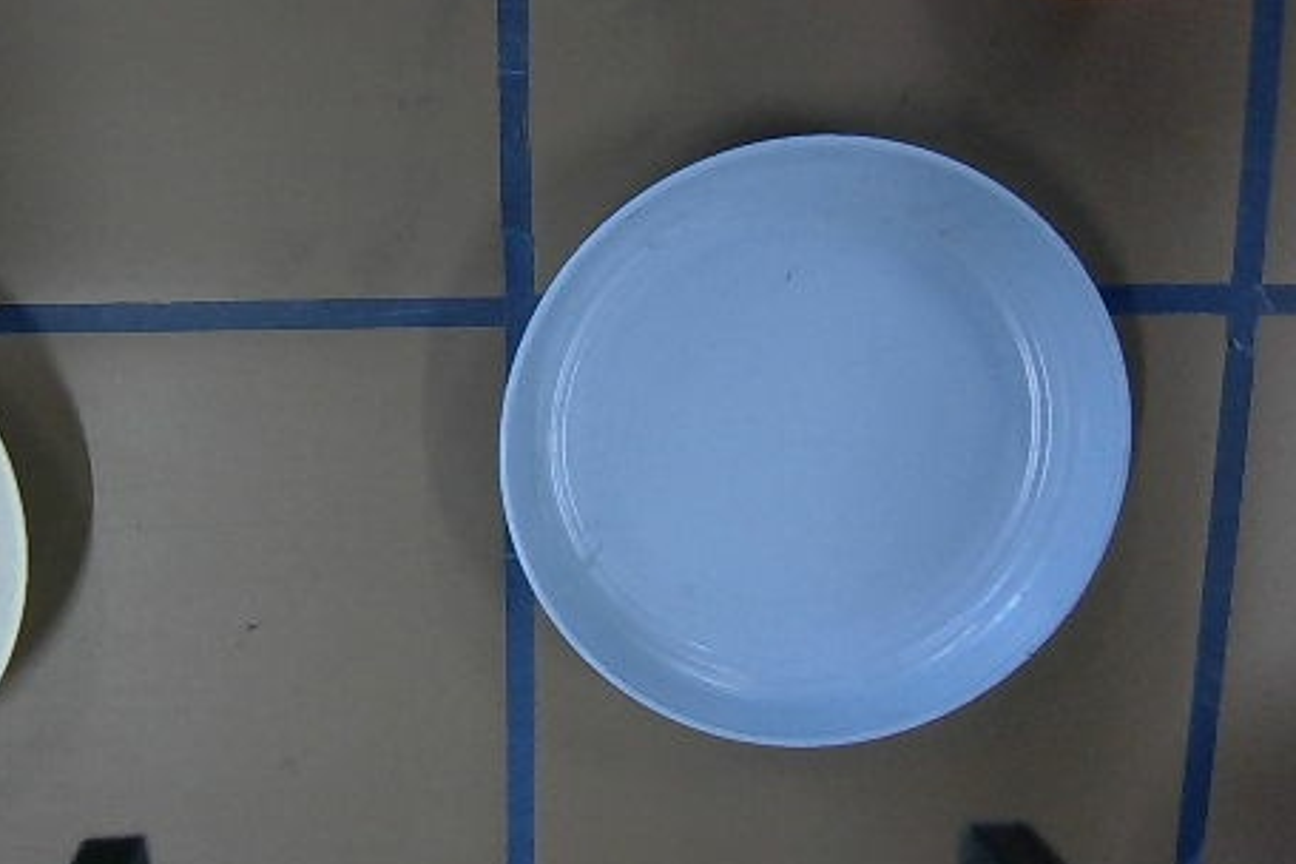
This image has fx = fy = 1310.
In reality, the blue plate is 20.3 centimetres wide.
